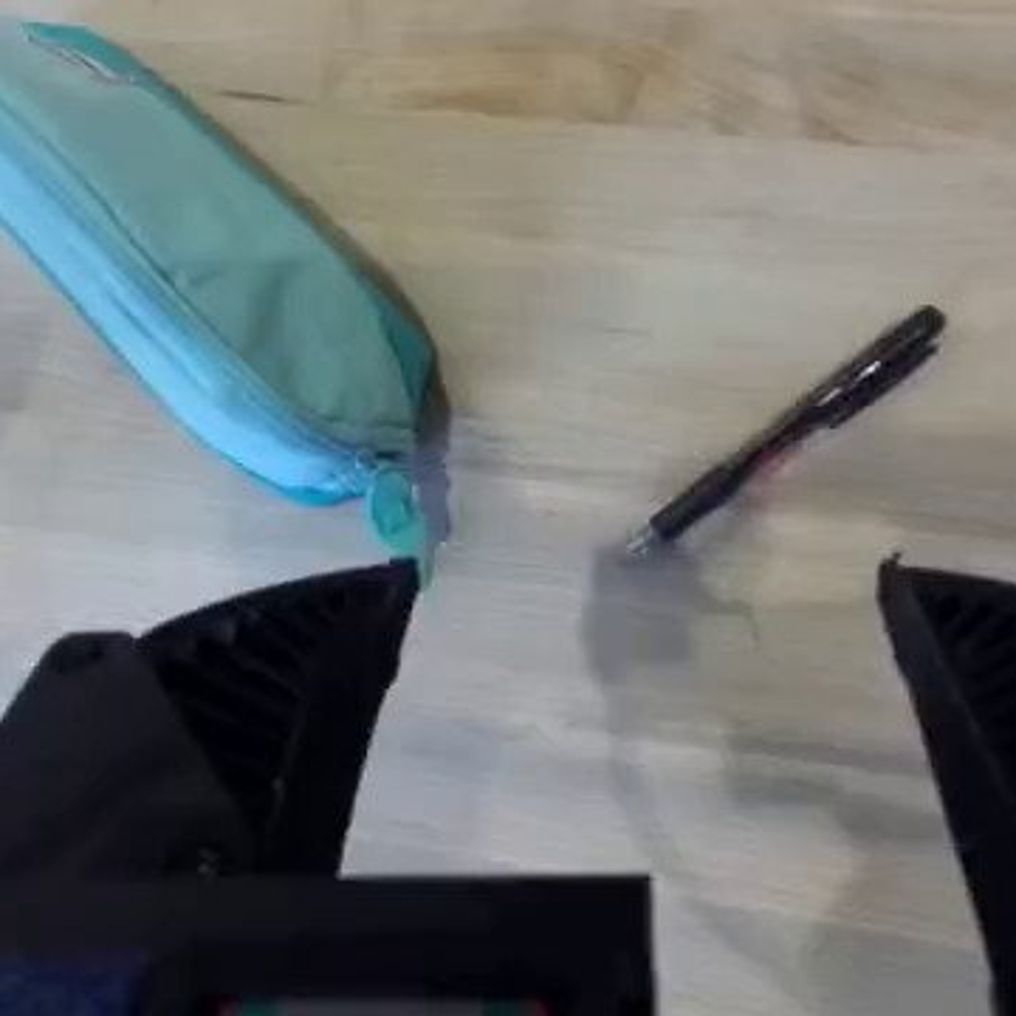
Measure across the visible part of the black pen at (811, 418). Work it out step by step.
Actual size ≈ 14.0 cm
Edges: (635, 555), (944, 317)
Size in the image = sqrt((944 - 635)^2 + (555 - 317)^2) = 390 px
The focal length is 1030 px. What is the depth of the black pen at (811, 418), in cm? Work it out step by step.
Distance = focal length * actual size / size in the image = 1030 * 14.0 / 390 = 37.0 cm
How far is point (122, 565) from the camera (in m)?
0.41
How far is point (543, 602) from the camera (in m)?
0.39
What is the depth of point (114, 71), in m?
0.38
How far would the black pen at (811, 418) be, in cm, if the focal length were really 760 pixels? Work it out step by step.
Distance = focal length * actual size / size in the image = 760 * 14.0 / 390 = 27.3 cm
